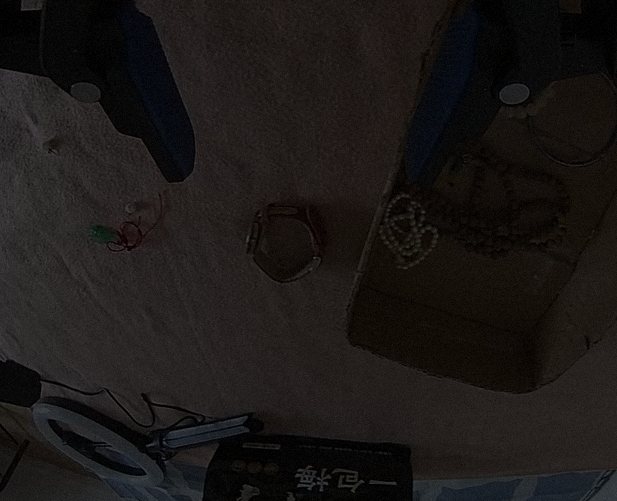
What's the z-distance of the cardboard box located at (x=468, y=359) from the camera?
0.292 meters.

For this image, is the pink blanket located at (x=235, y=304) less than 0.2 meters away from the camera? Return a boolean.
False

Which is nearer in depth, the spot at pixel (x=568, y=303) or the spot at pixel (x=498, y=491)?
The spot at pixel (x=568, y=303).

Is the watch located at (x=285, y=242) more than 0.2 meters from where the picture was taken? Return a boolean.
True

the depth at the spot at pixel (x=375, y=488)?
0.399 meters.

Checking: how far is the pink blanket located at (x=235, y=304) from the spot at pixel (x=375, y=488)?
0.251 meters.

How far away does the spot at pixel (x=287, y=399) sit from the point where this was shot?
0.428 meters.

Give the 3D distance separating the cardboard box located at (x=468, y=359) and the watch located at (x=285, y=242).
0.163 meters.

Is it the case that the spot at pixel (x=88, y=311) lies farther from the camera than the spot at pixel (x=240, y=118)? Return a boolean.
True

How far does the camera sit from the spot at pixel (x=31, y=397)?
0.160 meters.

